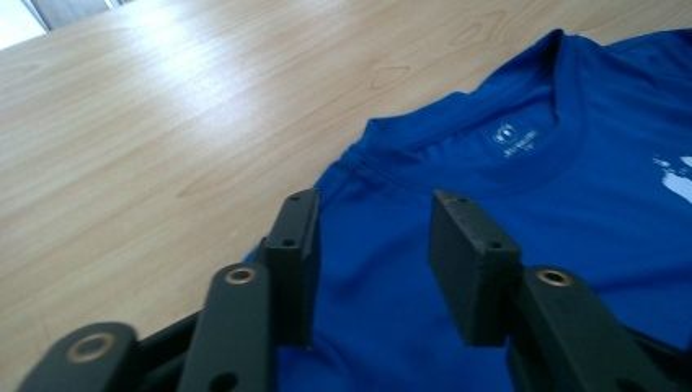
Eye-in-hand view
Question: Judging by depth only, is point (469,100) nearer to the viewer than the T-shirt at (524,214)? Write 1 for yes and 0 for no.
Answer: 0

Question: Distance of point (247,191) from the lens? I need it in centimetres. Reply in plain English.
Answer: The depth of point (247,191) is 17.5 cm.

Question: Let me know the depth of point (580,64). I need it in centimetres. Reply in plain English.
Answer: The z-distance from the camera to point (580,64) is 20.6 cm.

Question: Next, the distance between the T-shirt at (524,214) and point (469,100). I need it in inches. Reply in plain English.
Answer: The distance from the T-shirt at (524,214) to point (469,100) is 3.1 in.

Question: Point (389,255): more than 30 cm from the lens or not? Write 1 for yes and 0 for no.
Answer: 0

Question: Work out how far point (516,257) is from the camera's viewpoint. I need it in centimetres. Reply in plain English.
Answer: Along the camera's viewing axis, point (516,257) is 7.0 cm out.

